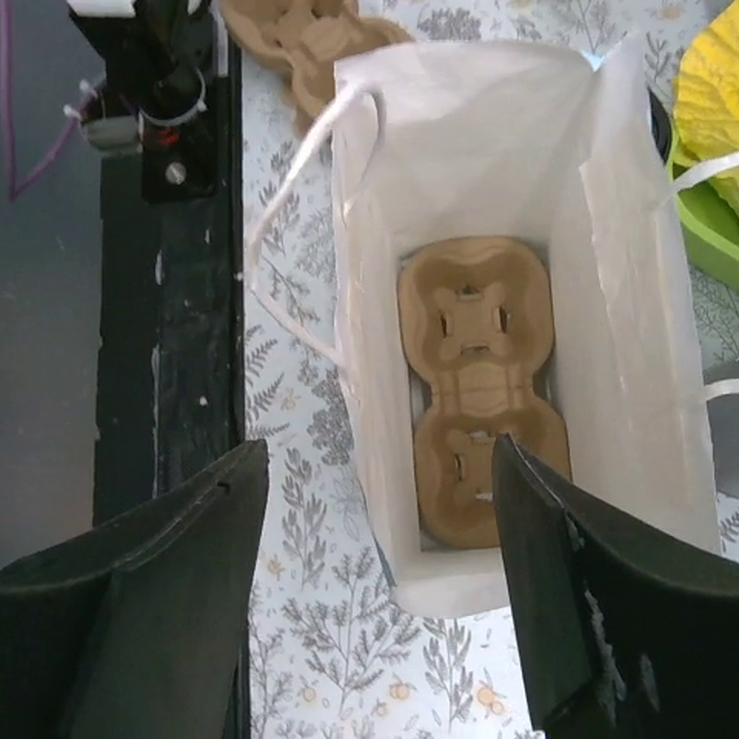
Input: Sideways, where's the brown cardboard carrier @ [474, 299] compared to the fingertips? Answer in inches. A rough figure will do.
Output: 3 in right
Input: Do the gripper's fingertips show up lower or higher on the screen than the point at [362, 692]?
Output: higher
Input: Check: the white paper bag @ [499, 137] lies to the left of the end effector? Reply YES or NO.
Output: NO
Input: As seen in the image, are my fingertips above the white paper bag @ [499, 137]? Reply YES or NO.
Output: NO
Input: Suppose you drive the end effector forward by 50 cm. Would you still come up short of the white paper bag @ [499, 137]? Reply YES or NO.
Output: NO
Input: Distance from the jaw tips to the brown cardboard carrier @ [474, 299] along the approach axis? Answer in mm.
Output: 261 mm
